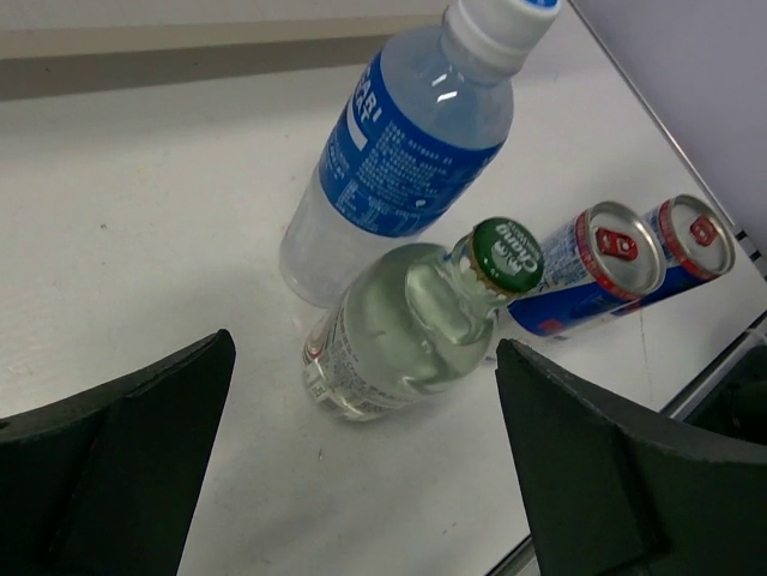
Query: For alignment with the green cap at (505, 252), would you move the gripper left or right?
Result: Right.
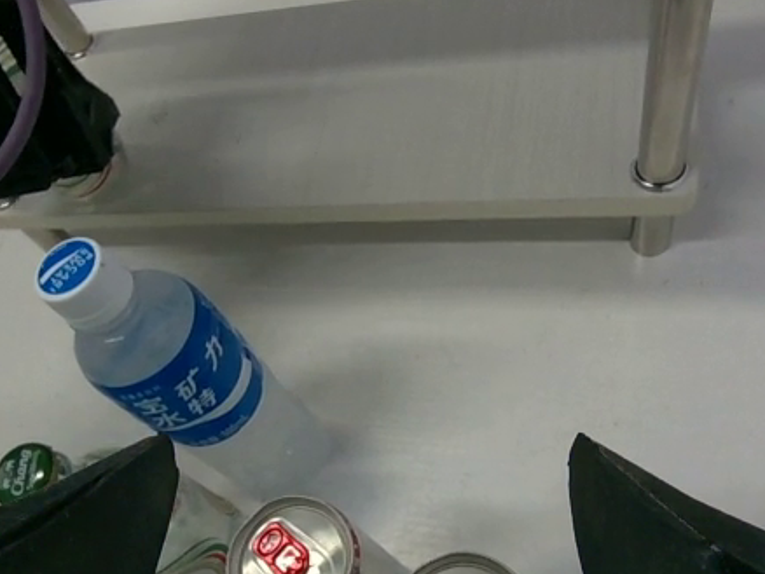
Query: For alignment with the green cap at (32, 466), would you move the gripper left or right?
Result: Left.
